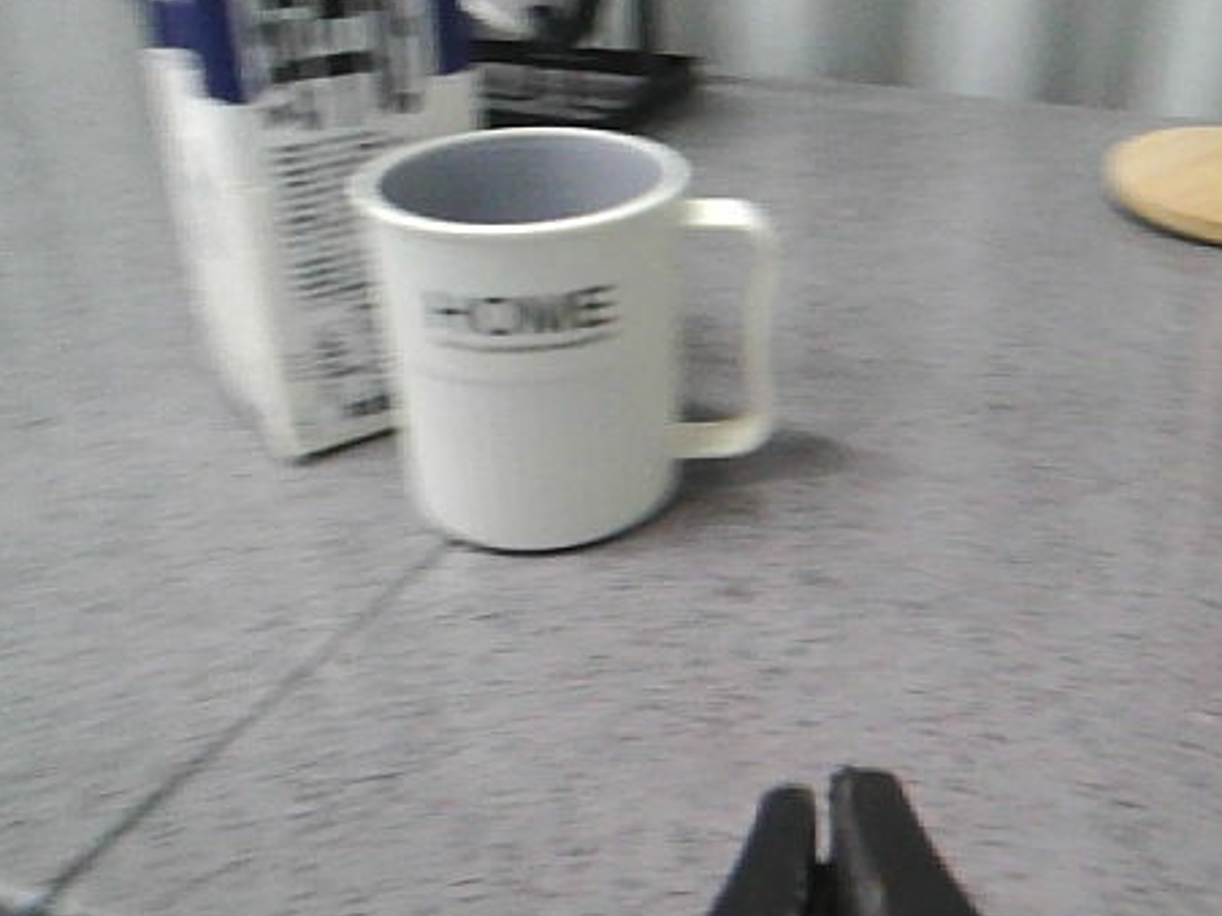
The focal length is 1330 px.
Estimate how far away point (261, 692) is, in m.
0.326
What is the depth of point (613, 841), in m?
0.287
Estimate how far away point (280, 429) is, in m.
0.406
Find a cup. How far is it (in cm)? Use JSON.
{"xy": [524, 245], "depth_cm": 32.1}
